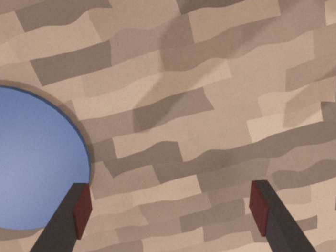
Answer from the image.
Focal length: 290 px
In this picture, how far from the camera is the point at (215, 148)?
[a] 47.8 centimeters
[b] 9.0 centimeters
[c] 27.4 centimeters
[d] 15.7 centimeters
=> d
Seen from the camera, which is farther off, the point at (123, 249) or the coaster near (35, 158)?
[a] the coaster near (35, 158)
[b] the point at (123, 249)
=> b
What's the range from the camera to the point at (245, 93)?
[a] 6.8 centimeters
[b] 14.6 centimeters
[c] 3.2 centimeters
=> b
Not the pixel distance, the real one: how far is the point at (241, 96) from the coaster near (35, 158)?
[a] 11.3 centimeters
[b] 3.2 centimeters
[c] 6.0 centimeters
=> a
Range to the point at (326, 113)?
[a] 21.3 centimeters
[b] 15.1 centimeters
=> b
